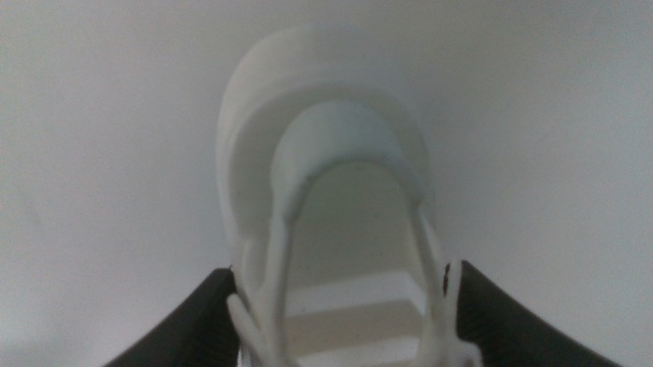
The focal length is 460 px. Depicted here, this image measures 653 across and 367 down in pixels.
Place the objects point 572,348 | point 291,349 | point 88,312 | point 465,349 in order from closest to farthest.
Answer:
point 572,348 → point 465,349 → point 291,349 → point 88,312

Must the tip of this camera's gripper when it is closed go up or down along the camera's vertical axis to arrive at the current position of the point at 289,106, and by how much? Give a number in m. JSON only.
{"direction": "up", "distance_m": 0.053}

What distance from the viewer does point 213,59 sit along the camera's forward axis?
14.6cm

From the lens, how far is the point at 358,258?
0.141 m

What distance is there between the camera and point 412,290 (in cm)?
14.0

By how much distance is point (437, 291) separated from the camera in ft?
0.551

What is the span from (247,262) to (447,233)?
73mm

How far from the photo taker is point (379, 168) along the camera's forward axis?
0.451 ft

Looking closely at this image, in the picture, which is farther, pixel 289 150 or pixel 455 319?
pixel 289 150

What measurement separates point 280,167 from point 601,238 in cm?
12.4

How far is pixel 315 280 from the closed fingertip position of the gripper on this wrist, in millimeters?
24

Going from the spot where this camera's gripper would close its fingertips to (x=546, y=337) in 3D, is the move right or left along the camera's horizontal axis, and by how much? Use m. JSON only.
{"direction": "right", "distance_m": 0.033}

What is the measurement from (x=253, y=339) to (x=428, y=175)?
0.262 feet

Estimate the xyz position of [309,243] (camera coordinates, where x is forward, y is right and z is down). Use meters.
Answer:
(0.141, -0.007, 0.017)

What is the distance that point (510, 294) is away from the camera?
7.01 inches

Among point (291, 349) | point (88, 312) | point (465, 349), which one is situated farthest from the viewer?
point (88, 312)

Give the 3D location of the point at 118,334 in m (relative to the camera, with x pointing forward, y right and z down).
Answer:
(0.184, -0.084, 0.059)

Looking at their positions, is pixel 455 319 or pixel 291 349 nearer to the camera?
pixel 455 319

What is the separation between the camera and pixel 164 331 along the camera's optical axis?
0.283ft

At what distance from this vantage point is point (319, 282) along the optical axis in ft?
0.463

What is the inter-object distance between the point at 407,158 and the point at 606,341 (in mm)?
119

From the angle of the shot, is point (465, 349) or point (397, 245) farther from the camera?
point (397, 245)

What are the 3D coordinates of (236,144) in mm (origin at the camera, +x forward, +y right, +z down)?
(143, -29, -13)

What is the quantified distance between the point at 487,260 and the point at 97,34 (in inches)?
6.10

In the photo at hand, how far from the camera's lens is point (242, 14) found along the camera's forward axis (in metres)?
0.141

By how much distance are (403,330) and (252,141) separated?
74 millimetres

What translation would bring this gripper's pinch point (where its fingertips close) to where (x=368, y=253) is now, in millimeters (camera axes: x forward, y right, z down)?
(22, 8, -8)
